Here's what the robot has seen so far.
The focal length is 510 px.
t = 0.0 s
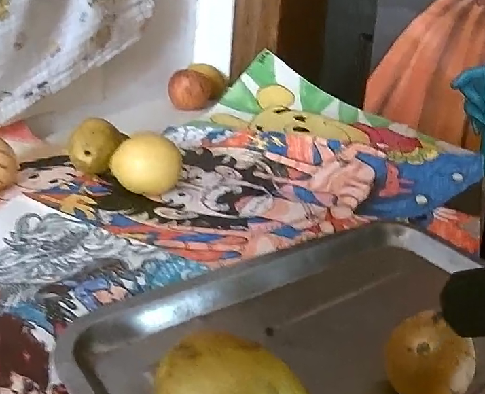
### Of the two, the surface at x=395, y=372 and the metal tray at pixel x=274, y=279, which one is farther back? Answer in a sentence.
For the surface at x=395, y=372 versus the metal tray at pixel x=274, y=279, the deeper object is the metal tray at pixel x=274, y=279.

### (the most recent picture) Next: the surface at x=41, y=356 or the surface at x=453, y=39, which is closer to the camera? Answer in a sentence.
Looking at the surface at x=41, y=356 and the surface at x=453, y=39, what sits nearer the lens is the surface at x=41, y=356.

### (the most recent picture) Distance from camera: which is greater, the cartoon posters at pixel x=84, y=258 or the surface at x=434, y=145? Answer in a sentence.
Checking the cartoon posters at pixel x=84, y=258 against the surface at x=434, y=145, the farther from the camera turns out to be the surface at x=434, y=145.

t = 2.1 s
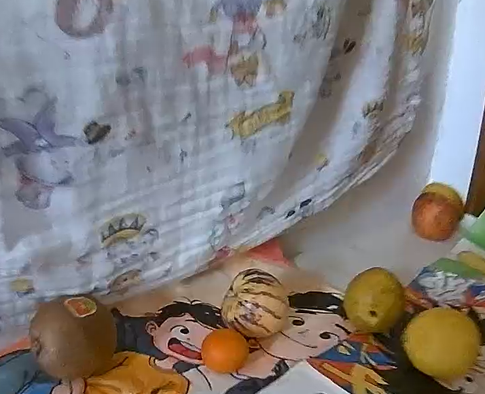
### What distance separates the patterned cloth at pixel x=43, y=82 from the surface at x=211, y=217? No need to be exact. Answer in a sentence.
The straight-line distance between the patterned cloth at pixel x=43, y=82 and the surface at x=211, y=217 is 178 millimetres.

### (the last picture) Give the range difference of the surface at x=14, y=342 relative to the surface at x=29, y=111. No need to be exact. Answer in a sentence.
The camera's distance to the surface at x=14, y=342 is greater than its distance to the surface at x=29, y=111 by 53 millimetres.

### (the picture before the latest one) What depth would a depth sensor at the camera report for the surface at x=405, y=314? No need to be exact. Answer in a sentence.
Looking through the camera, the surface at x=405, y=314 is about 316 millimetres away.

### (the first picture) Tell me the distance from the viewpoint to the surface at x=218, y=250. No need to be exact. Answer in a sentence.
The distance between the lens and the surface at x=218, y=250 is 374 millimetres.

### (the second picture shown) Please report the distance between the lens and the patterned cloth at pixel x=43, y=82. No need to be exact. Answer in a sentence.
The patterned cloth at pixel x=43, y=82 has a depth from the camera of 272 millimetres.

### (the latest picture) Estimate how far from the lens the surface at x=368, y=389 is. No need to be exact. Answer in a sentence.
Judging by eye, the surface at x=368, y=389 is 334 millimetres from the camera.

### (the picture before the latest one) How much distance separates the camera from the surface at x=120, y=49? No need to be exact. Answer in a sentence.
The depth of the surface at x=120, y=49 is 633 millimetres.

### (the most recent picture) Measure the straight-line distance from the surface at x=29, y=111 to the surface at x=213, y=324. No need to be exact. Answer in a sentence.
The surface at x=213, y=324 lies at a distance from the surface at x=29, y=111 of about 227 millimetres.

